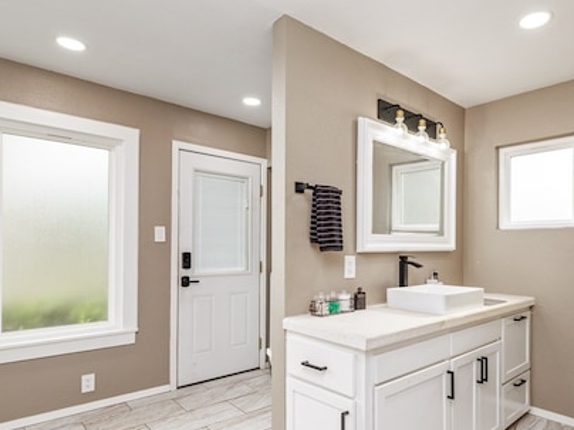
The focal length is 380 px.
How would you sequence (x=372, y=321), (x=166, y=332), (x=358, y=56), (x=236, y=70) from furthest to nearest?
(x=166, y=332) → (x=236, y=70) → (x=358, y=56) → (x=372, y=321)

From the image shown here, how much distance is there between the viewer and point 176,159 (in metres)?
3.50

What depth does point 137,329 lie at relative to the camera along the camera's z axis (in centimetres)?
317

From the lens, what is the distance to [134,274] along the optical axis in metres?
3.20

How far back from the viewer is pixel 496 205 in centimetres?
287

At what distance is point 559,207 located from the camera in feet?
8.45

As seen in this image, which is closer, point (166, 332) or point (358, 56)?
point (358, 56)

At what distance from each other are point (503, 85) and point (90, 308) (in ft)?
11.6

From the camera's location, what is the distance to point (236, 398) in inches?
122

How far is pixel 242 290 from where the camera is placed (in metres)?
3.79

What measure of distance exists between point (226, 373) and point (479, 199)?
2766 mm

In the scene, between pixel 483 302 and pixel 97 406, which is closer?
pixel 483 302

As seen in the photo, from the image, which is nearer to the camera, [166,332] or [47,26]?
[47,26]

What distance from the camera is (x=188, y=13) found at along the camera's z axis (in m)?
2.18

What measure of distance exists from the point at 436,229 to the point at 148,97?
8.36 ft

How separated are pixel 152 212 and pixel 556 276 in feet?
10.4

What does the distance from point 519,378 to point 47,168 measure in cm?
367

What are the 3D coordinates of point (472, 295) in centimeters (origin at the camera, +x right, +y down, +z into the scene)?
(113, 49, 216)

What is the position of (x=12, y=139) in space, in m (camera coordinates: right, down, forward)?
(-1.82, -0.49, 2.92)

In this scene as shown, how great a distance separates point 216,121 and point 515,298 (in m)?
2.96

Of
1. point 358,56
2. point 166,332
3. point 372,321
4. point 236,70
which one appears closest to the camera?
point 372,321

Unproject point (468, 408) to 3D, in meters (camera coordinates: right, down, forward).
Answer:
(1.00, 1.06, 1.90)

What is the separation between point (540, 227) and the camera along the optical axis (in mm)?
2591
